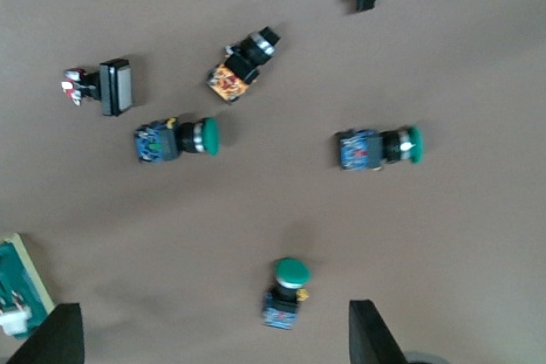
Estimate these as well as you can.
Work out how far left or right the switch seen at (6,283) is from the claw. Answer in a sentence.
It's 24.1 cm to the left.
How far does the TCP still need to travel forward to reach the level of the switch seen at (6,283)? Tell me briefly.
About 30.4 cm.
